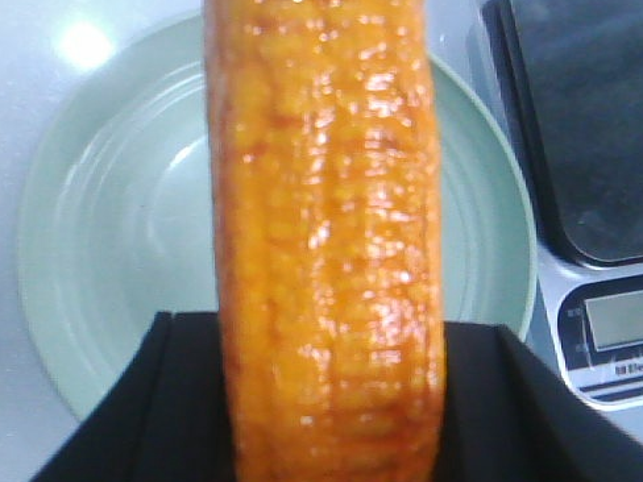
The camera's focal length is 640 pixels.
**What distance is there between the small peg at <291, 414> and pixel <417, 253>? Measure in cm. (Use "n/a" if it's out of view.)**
n/a

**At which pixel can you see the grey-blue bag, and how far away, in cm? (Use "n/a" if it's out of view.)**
n/a

